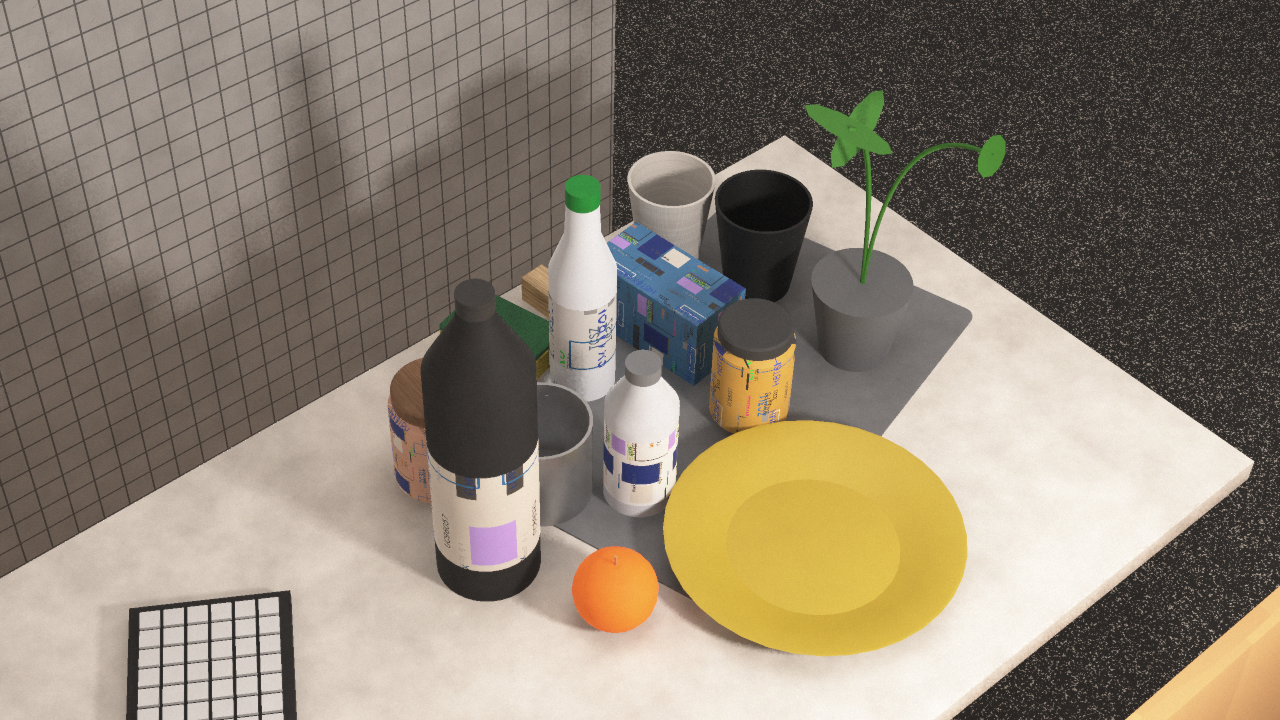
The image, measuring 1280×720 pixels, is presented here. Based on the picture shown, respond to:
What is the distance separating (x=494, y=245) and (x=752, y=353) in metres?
0.70

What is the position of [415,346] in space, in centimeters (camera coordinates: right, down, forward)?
(-21.0, -1.3, 182.2)

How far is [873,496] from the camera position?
1694 mm

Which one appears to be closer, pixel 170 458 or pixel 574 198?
pixel 574 198

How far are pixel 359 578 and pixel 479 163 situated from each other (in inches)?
27.59

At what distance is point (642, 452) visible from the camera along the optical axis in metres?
1.62

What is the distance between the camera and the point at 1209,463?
5.708ft

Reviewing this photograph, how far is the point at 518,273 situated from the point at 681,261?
23.66 inches

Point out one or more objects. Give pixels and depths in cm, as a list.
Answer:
- bottle (640, 438): 160.7 cm

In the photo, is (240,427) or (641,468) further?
(240,427)

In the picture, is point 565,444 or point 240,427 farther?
point 240,427

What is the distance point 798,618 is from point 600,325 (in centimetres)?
31.4

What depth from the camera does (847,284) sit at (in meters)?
1.77

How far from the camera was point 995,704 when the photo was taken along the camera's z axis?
2.53m

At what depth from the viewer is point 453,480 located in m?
1.51

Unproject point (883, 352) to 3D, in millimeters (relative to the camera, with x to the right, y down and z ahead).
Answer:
(225, -7, 1798)

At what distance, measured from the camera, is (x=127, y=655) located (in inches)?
61.75

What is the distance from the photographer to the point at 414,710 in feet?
5.04
